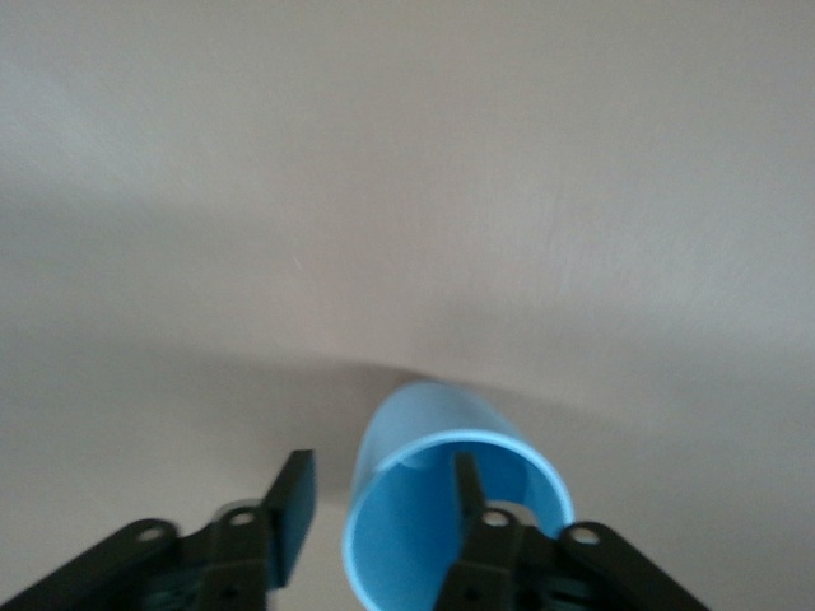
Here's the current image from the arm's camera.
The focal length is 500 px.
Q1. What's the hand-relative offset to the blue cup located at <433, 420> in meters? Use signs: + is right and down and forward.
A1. [0.018, -0.023, 0.010]

